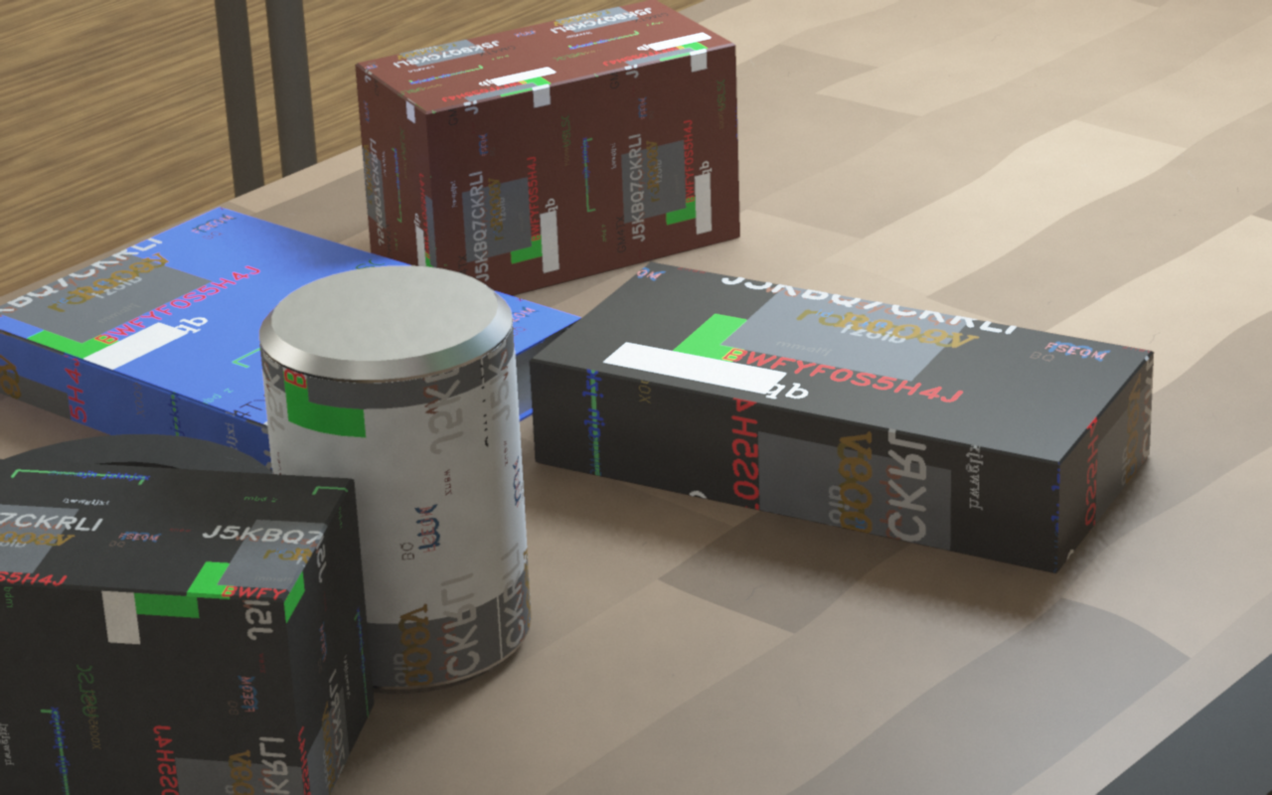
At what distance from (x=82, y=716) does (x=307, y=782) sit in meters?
0.064

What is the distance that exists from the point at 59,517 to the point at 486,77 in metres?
0.345

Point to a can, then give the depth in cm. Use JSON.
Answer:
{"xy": [413, 456], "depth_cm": 85.7}

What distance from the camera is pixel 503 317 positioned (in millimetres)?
874

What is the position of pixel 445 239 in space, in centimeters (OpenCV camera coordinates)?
(-7.1, -5.9, 112.5)

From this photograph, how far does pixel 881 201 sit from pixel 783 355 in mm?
232

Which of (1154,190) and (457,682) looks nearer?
(457,682)

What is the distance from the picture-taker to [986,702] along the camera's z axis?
0.880 metres

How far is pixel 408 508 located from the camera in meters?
0.864

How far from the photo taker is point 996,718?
2.860 ft

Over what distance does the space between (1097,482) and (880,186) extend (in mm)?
296

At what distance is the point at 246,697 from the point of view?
81.1 centimetres

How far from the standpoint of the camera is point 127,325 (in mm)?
1076

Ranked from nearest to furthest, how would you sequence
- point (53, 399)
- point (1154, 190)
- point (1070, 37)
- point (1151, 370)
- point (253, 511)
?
point (253, 511)
point (1151, 370)
point (53, 399)
point (1154, 190)
point (1070, 37)

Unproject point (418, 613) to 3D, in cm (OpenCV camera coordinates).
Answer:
(-6.3, 6.3, 88.0)

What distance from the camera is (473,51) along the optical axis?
1.158 m

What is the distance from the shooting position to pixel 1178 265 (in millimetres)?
1152

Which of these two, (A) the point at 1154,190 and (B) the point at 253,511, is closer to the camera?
(B) the point at 253,511
